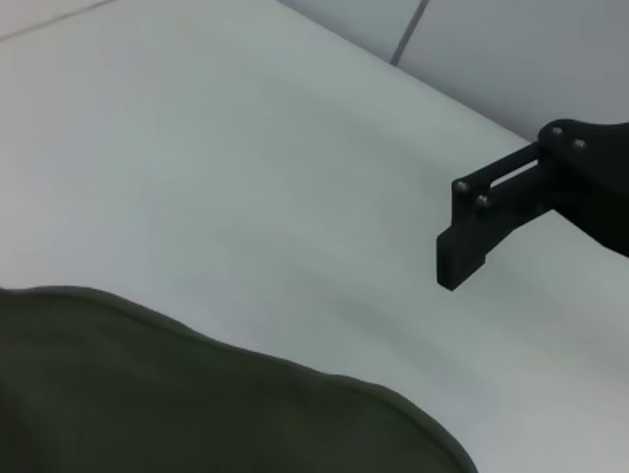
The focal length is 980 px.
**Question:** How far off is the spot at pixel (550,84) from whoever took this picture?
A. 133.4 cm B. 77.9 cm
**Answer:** B

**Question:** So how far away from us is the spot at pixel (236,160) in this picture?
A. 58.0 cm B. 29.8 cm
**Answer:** A

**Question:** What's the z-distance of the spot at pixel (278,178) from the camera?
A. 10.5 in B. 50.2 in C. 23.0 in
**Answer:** C

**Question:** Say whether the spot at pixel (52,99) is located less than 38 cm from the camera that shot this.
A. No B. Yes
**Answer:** A

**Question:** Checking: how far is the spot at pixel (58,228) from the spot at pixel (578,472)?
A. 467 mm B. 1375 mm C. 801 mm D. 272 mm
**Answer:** D

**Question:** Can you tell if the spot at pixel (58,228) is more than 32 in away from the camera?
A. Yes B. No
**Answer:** B

